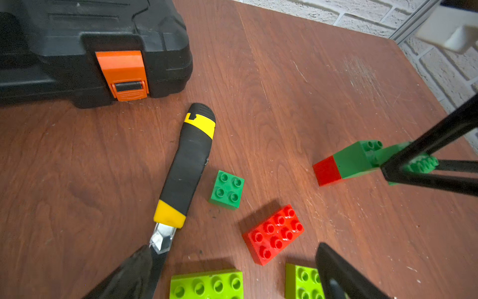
- In a top-to-bottom list of what's in the photo, would the lime brick at pixel x=207, y=284 be placed after the green square brick at pixel x=227, y=188?
= yes
- Sweeping upward from the bottom border of the picture, would the green square brick at pixel x=227, y=188 be reached after the lime brick at pixel x=207, y=284?
= yes
